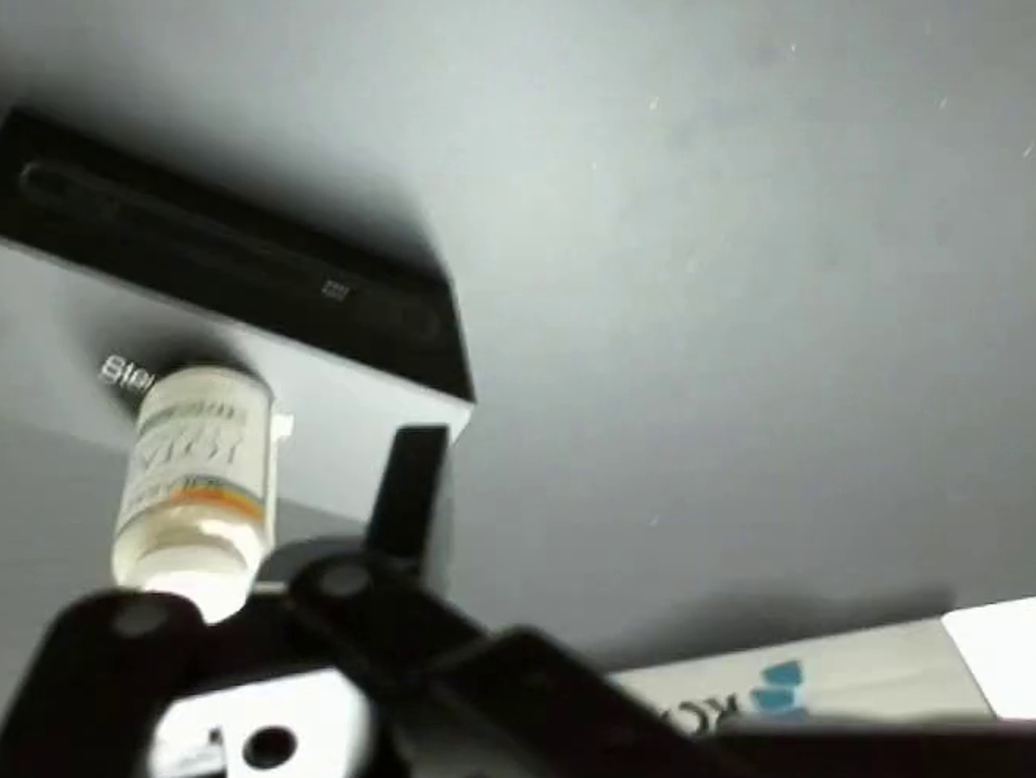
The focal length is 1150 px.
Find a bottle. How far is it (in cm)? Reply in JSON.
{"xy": [201, 478], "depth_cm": 37.3}
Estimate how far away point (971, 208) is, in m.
0.569
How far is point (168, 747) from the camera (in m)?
0.096
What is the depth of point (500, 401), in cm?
58.8
